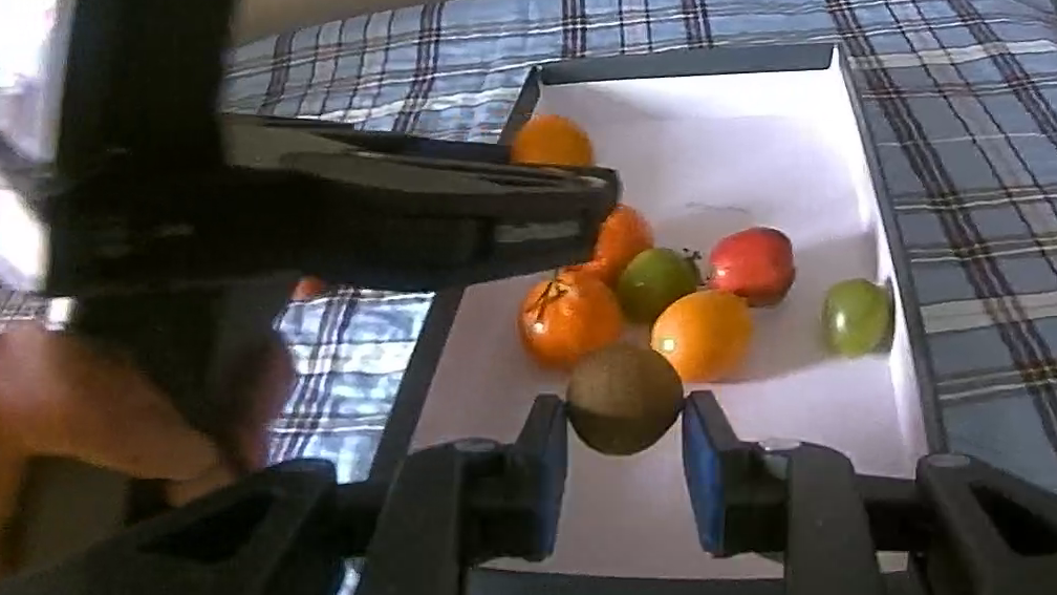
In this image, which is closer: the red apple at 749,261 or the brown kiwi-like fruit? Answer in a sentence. That would be the brown kiwi-like fruit.
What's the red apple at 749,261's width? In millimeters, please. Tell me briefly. Approximately 32mm.
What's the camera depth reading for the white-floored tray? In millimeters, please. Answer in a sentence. That's 401mm.
